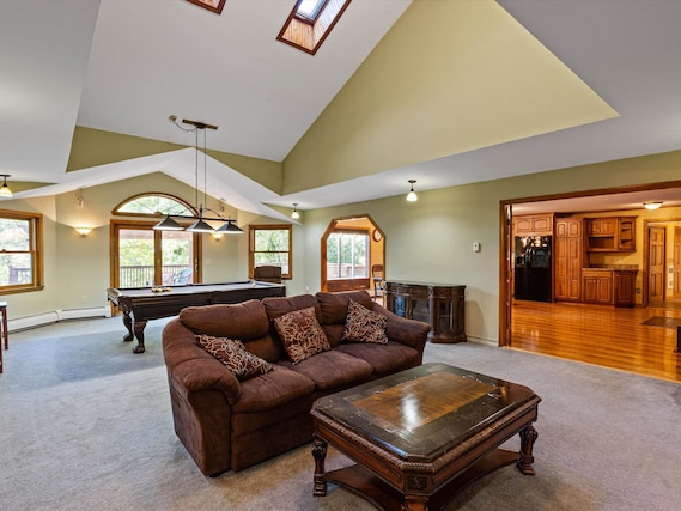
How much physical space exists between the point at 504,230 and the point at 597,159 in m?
1.40

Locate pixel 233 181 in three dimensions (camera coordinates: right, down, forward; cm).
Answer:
(-210, -146, 686)

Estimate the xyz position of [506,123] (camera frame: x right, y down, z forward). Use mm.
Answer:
(1643, -1309, 3612)

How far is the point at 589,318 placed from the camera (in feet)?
24.0

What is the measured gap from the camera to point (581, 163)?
4.41 metres

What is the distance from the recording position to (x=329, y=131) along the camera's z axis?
5.66m

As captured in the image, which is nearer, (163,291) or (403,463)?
(403,463)

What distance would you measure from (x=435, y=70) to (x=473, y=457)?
393 cm

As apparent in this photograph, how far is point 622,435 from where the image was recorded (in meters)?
2.77

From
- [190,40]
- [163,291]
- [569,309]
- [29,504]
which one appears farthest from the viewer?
[569,309]

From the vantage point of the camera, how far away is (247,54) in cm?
430

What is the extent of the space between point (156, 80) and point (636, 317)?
9328mm

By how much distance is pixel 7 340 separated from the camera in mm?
4823

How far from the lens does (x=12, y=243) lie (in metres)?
6.02

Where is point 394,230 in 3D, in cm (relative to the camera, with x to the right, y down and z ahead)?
(99, -47, 671)

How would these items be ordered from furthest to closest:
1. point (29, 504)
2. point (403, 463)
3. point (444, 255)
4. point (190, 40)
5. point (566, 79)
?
point (444, 255), point (190, 40), point (566, 79), point (29, 504), point (403, 463)

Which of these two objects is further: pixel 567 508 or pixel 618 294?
pixel 618 294

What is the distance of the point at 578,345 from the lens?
530 cm

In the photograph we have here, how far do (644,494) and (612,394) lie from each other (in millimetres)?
1667

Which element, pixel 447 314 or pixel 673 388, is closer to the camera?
pixel 673 388

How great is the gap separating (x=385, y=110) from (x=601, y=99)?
2487mm

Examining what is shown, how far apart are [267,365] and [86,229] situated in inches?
254

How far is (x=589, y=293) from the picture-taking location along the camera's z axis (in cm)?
907
